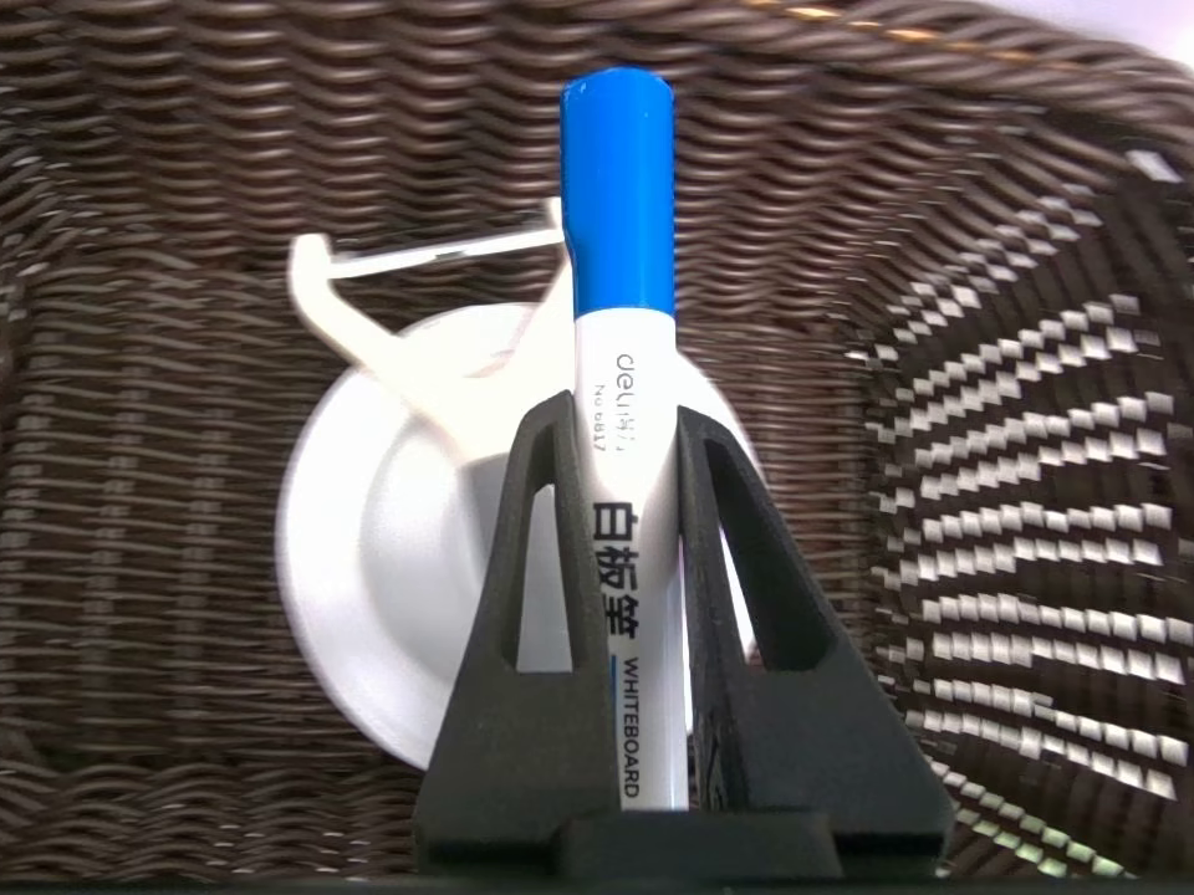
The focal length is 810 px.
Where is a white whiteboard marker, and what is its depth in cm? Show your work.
Location: (618, 199)
Edges: (583, 440), (675, 438)
Apparent size = sqrt((675 - 583)^2 + (440 - 438)^2) = 92 px
True size: about 1.7 cm
Distance = focal length * true size / apparent size = 810 * 1.7 / 92 = 15.0 cm
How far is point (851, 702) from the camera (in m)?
0.099
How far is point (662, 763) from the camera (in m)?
0.144
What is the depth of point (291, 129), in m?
0.173
